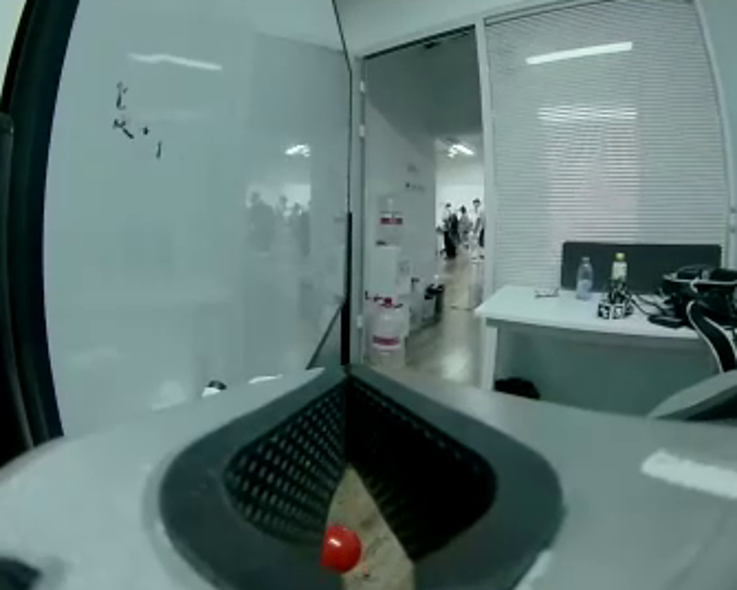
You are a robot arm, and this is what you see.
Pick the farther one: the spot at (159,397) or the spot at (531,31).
the spot at (531,31)
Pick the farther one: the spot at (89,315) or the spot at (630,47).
the spot at (630,47)
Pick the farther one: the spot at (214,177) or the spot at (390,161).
the spot at (390,161)
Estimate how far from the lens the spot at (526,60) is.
about 147.9 cm
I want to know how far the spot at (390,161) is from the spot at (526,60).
about 143.8 cm
